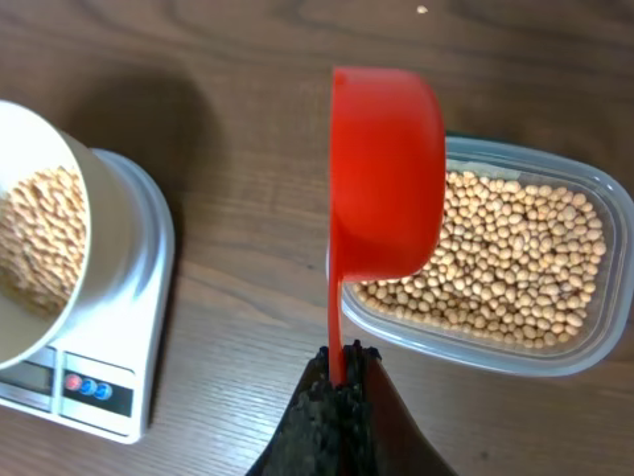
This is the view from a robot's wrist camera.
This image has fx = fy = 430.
Estimate the camera's range to the spot at pixel (x=422, y=29).
Answer:
313 mm
The spot at pixel (x=458, y=139) or the spot at pixel (x=229, y=286): which one is nearer the camera?
Answer:
The spot at pixel (x=458, y=139)
whats closer to the camera the spot at pixel (x=163, y=343) or the spot at pixel (x=600, y=191)
Answer:
The spot at pixel (x=600, y=191)
What's the depth to the spot at pixel (x=71, y=347)?
Answer:
346 mm
distance from the spot at pixel (x=229, y=286) to the spot at pixel (x=422, y=29)?
Answer:
243 mm
Could you work out the distance between the spot at pixel (x=163, y=343) and the spot at pixel (x=52, y=273)?
Answer:
97 mm
What's the distance to the spot at pixel (x=52, y=273) from the camera position?
Answer:
324 mm
